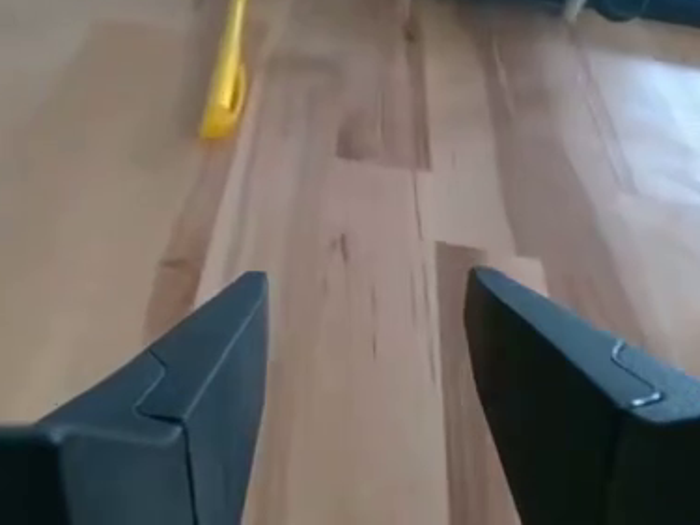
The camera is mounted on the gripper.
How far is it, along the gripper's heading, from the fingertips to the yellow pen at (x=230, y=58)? 19.9 centimetres
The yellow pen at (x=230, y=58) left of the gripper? Yes
